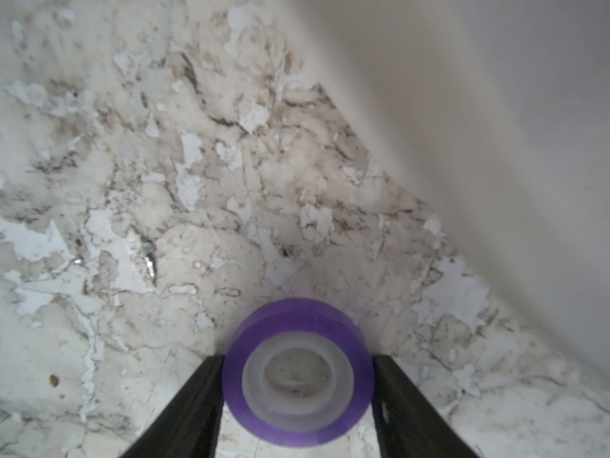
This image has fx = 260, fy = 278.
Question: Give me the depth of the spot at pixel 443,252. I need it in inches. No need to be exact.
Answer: The camera is 3in from the spot at pixel 443,252.

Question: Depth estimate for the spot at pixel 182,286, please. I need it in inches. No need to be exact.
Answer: Around 3in.

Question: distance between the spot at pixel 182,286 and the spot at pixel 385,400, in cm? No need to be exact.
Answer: Somewhere around 8cm.

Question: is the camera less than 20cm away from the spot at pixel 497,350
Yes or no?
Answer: yes

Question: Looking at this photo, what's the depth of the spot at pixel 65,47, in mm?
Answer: It's 69mm away.

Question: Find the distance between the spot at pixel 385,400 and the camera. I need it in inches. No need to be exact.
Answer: The spot at pixel 385,400 sits about 3in away.

